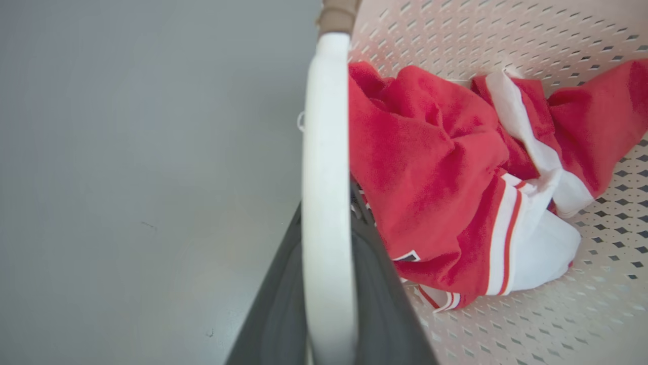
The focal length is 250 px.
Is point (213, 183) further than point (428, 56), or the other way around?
point (213, 183)

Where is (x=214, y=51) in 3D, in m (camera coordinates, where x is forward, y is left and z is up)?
(0.245, 0.109, 0.124)

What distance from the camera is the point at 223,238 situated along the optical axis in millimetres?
244

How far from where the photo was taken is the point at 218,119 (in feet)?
0.805

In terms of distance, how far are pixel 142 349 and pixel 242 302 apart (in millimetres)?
97

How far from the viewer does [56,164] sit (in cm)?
21.2

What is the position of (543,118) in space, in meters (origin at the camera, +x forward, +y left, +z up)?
(0.190, -0.176, 0.045)

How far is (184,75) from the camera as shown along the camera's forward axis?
0.240 metres

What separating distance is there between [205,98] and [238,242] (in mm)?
147

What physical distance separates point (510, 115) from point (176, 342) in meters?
0.347

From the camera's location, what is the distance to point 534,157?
0.557 ft

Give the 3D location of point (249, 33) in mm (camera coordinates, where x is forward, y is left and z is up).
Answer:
(249, 75, 144)

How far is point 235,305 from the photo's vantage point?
0.242m

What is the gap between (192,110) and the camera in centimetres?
24.1

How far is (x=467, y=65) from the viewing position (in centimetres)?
18.9

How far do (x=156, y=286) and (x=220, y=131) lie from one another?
6.25 inches

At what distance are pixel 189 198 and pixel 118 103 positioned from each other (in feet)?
0.364

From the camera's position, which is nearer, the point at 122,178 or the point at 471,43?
the point at 471,43

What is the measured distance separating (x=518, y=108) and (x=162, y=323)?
0.352 metres

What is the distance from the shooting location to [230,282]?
0.797 feet
